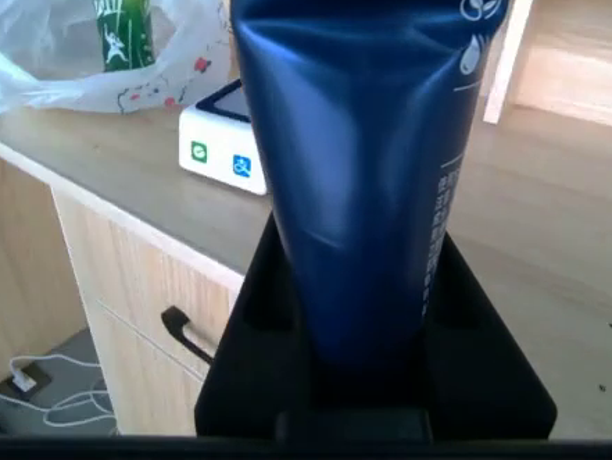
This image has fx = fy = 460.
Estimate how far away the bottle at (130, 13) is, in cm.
52.3
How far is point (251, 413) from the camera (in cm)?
6.6
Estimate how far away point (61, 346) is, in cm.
144.0
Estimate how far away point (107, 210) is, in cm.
39.7
